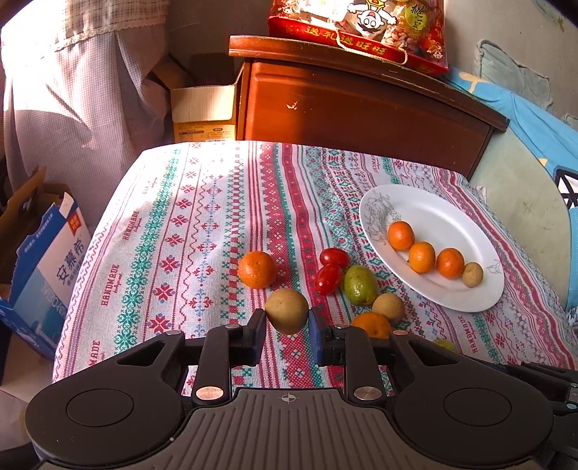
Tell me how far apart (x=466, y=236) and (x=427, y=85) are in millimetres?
225

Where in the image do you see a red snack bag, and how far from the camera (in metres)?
(357, 29), 0.395 metres

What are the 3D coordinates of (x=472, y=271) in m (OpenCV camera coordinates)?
(0.188, 0.022, 0.233)

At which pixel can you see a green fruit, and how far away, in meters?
[359,286], 0.206 meters

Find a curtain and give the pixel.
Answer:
[79, 90]

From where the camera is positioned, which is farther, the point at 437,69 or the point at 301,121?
the point at 437,69

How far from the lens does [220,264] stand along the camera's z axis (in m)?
0.22

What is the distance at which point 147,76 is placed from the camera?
1.179 feet

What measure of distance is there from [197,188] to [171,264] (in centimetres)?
11.3

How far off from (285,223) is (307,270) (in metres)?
0.06

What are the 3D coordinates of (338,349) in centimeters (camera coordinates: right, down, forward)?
(1.8, 3.7, 9.7)

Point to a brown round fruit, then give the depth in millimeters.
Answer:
[287,310], 137 millimeters

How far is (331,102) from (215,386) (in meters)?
0.38

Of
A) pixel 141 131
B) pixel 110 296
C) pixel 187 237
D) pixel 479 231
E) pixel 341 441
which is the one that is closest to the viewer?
pixel 341 441

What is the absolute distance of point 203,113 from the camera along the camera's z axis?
443mm

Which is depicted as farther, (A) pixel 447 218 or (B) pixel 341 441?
(A) pixel 447 218

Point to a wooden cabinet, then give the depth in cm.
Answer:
[361, 109], 35.0 cm

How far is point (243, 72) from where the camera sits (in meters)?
0.31

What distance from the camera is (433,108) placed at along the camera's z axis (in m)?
0.34

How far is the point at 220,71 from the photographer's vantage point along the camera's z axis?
620mm

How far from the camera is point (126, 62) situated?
299 millimetres

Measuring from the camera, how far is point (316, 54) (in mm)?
278
